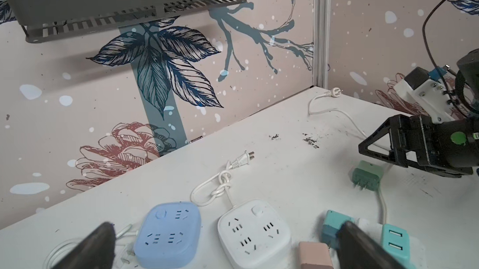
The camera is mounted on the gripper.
To stop the blue socket block at pixel (165, 247) from being pushed sideways into the plug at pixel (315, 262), which side of the blue socket block at pixel (165, 247) should a stopper go on, right or left, as the camera sees it? Answer: right
Would shifting the blue socket block at pixel (165, 247) a little to the left in the picture bring it closer to the plug there? Answer: no
